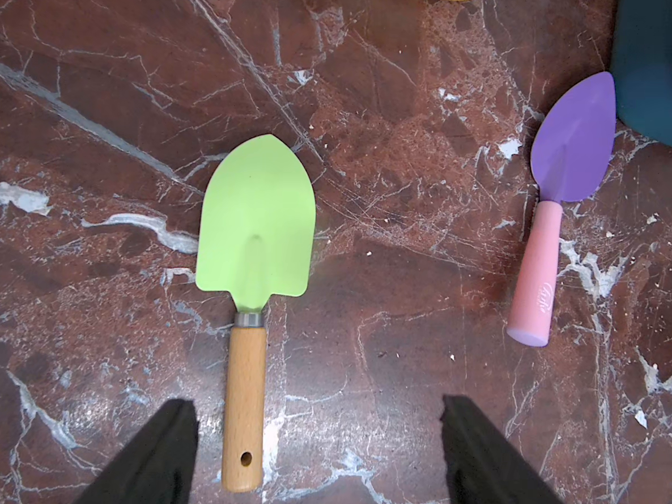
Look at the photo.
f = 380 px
[request] With respect to the green shovel @ x=255, y=228, is the loose purple shovel @ x=573, y=145 on the right or the left as seen in the photo?
[reply] Right.
[request] Direction in the image for moving the green shovel @ x=255, y=228 to the loose purple shovel @ x=573, y=145? Answer up or down.
[reply] Up.
